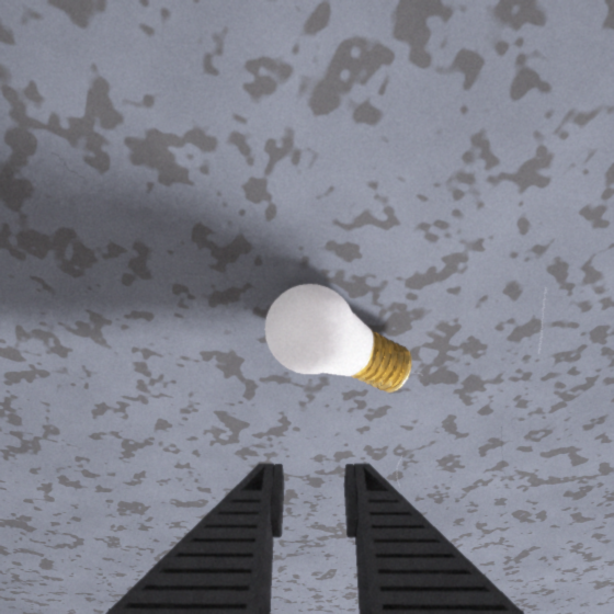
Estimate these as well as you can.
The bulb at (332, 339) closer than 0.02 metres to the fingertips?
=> no
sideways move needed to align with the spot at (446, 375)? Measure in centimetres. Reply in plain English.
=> Measured left/right from the fingertips, the spot at (446, 375) sits 5.2 centimetres right.
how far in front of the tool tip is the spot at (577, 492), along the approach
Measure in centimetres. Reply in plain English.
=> In the gripper's forward direction, the gap from the tips to the spot at (577, 492) measures 5.9 centimetres.
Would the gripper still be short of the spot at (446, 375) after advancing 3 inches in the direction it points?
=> no
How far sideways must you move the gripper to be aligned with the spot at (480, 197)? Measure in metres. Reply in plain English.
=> Laterally, the spot at (480, 197) lies away from the gripper tips by 0.047 metres right.
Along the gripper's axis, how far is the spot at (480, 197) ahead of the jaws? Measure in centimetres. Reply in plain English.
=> To be level with the spot at (480, 197), the gripper must still advance 5.5 centimetres.
